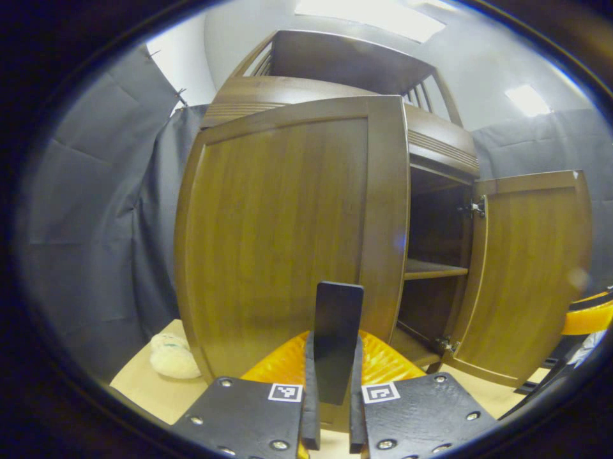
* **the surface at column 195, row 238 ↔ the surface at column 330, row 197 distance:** 5.3 in
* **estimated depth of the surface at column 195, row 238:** 7.1 in
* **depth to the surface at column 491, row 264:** 5.9 in
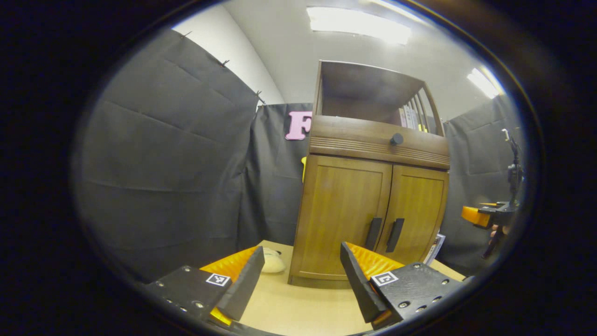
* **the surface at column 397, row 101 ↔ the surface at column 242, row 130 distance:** 56.3 in
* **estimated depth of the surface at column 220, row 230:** 41.9 in
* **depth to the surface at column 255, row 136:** 58.2 in
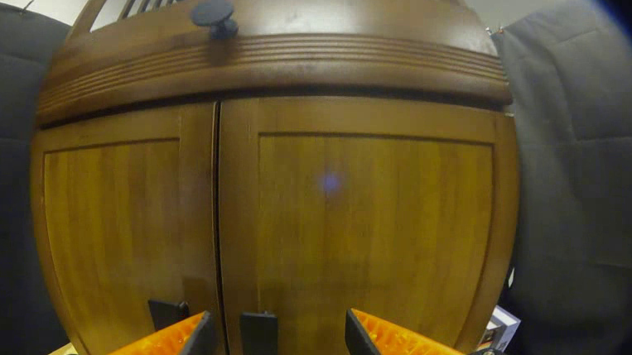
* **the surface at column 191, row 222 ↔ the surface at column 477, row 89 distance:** 8.4 in
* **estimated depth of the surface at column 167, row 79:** 5.9 in
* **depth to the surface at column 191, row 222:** 6.0 in
